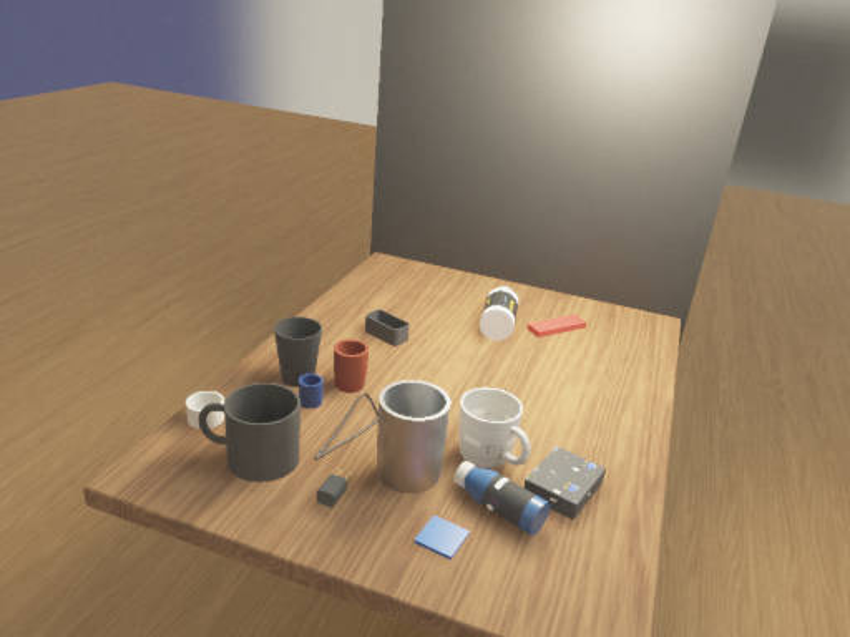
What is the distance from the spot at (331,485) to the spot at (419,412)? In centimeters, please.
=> 14.5
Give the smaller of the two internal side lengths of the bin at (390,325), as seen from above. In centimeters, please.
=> 3.4
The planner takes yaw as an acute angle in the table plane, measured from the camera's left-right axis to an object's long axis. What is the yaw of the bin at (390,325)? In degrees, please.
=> 41
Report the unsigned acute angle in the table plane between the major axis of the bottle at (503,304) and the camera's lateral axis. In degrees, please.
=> 79
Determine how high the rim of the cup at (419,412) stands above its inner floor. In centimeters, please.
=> 10.8
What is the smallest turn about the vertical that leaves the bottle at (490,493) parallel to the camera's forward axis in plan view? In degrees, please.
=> 52
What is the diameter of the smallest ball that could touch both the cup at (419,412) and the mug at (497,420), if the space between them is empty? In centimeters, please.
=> 3.1
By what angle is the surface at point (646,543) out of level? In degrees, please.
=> 0
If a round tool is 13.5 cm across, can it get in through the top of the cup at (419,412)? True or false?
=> false
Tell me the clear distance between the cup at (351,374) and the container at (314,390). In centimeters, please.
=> 3.2
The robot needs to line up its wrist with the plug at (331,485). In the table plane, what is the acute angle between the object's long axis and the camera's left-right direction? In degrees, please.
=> 68
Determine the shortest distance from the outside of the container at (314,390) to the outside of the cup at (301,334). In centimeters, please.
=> 2.2
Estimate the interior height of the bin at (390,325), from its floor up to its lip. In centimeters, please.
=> 2.9
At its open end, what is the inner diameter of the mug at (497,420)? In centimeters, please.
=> 7.5
